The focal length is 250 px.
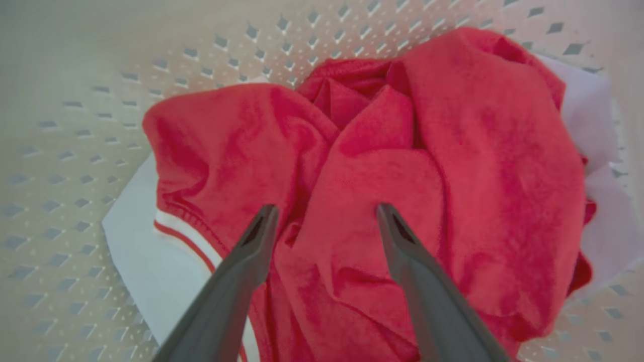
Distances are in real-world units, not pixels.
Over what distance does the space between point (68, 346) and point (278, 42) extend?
0.176 metres

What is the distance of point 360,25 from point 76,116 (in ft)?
0.444

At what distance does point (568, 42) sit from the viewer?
0.343 feet

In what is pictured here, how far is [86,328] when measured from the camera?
4.67 inches

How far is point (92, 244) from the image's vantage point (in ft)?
0.437

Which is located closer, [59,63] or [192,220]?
[59,63]

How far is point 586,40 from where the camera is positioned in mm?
98

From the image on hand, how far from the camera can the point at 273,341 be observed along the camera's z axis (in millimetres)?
141

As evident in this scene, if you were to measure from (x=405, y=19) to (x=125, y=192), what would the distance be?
18.0cm

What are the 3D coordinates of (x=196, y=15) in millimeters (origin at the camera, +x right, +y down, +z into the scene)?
(-47, -65, 89)

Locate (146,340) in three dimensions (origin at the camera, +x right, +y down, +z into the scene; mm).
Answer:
(-109, 92, 145)

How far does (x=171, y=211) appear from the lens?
0.131 m

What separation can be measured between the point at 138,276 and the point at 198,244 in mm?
49

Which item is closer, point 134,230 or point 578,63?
point 578,63

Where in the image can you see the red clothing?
(453, 166)

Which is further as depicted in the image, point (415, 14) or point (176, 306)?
point (176, 306)

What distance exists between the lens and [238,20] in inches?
3.81

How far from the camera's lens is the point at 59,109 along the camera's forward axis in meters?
0.094
